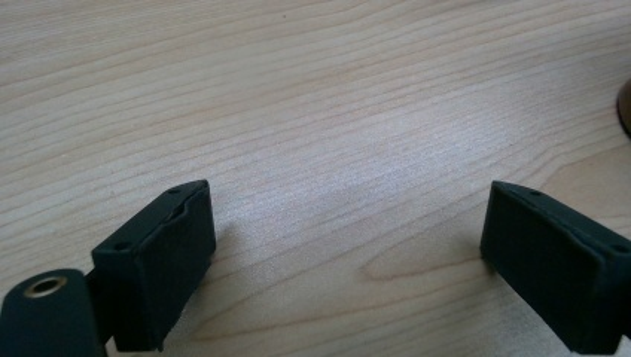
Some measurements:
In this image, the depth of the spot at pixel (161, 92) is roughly 131 millimetres.
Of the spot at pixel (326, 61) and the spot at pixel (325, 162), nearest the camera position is the spot at pixel (325, 162).
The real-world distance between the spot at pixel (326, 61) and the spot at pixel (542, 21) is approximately 107 millimetres.
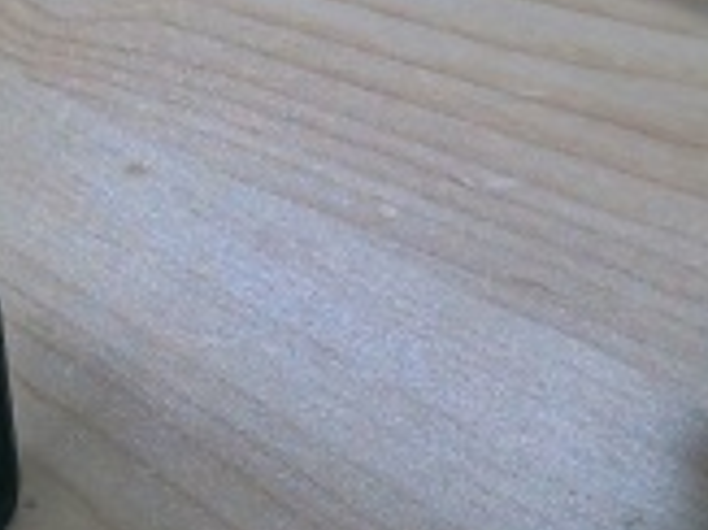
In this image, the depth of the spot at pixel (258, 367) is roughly 106 millimetres.
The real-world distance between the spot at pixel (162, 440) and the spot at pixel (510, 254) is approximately 47 millimetres.
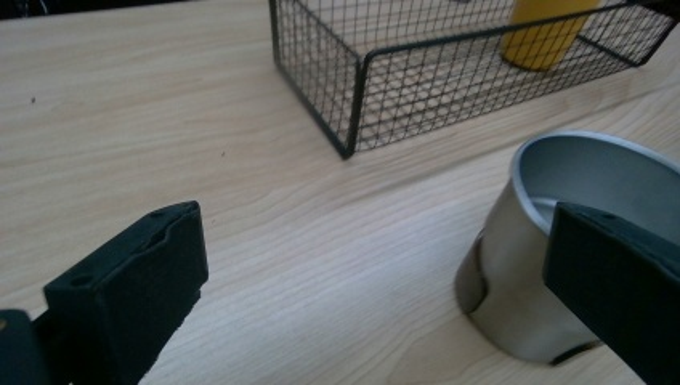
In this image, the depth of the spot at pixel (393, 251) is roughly 205 millimetres.
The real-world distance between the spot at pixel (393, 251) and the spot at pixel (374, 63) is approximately 215 millimetres.
